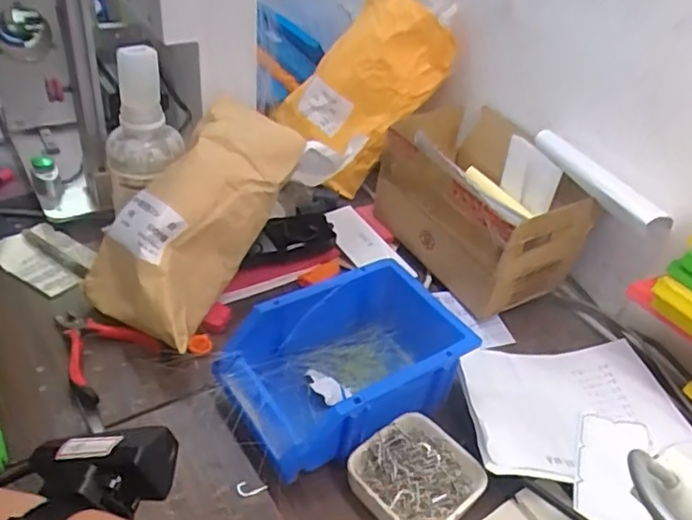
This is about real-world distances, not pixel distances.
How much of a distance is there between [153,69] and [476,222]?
34.6 cm

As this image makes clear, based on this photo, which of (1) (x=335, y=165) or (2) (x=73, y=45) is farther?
(1) (x=335, y=165)

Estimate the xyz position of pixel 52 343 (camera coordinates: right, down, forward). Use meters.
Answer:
(-0.264, 0.075, 0.543)

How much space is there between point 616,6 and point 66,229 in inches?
23.42

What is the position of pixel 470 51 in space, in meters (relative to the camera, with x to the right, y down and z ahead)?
(0.145, -0.241, 0.701)

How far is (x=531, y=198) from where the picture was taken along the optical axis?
643 millimetres

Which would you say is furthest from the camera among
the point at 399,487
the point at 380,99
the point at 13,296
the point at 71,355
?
the point at 380,99

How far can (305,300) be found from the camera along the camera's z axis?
50.7 centimetres

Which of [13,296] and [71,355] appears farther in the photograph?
[13,296]

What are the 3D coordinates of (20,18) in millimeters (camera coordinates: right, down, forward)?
(-430, -319, 797)

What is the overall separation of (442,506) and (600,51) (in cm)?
44.2

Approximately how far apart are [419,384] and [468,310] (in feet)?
0.638

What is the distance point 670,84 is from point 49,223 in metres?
0.633

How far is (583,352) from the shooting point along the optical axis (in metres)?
0.585

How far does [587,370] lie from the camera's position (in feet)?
1.852

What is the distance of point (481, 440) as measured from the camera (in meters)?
0.442

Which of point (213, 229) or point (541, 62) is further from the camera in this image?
point (541, 62)

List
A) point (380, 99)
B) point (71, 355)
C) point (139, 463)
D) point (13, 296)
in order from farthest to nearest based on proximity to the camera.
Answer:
point (380, 99)
point (13, 296)
point (71, 355)
point (139, 463)

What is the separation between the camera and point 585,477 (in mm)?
459

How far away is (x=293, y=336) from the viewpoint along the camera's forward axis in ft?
1.673

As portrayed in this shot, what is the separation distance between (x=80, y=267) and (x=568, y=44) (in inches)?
21.24

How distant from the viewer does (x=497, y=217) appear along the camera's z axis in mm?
536

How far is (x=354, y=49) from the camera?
2.367 ft
